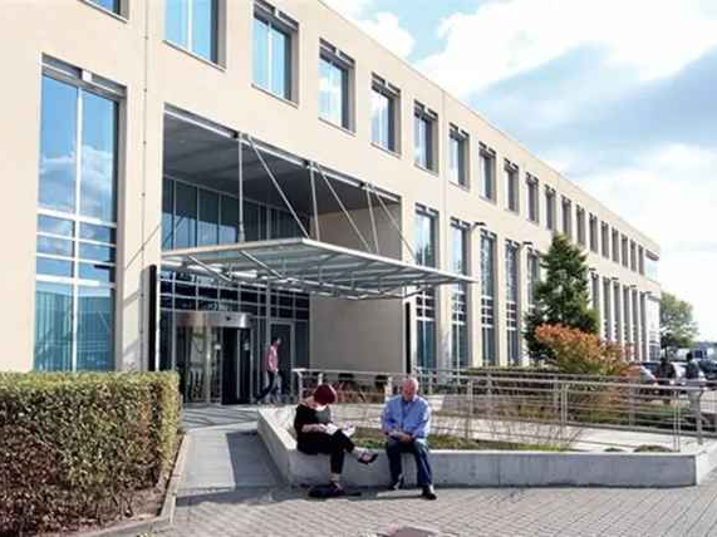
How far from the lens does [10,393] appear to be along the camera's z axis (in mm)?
6469

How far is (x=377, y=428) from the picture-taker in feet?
44.2

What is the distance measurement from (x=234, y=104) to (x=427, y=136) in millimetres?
11581

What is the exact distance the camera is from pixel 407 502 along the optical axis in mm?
9045

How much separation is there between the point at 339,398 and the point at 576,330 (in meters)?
13.2

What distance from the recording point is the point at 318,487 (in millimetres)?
9387

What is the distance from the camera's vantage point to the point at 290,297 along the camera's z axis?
24.5m

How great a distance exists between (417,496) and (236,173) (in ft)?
42.3

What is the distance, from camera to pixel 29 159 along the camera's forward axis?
12.4 meters

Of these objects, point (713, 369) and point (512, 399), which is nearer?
point (512, 399)

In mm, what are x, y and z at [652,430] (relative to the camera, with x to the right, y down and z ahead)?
(5339, 2958, 14835)

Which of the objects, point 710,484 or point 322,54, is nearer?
point 710,484

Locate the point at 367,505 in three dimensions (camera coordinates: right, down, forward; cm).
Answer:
(10, 262, 890)

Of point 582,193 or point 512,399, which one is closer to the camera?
point 512,399

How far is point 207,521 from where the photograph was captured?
7.92 meters

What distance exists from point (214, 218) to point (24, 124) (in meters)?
9.75

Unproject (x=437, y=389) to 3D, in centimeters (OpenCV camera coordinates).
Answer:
(181, 277, 1846)

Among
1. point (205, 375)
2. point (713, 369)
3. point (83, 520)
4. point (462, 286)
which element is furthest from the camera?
point (713, 369)

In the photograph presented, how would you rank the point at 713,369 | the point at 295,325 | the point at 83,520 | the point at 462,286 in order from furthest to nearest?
the point at 713,369 → the point at 462,286 → the point at 295,325 → the point at 83,520

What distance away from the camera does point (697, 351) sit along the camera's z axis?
60.2 metres

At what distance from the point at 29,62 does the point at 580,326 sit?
77.5 feet

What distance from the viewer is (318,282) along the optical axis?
20.7 m

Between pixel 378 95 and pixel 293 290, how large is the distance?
6.72 m
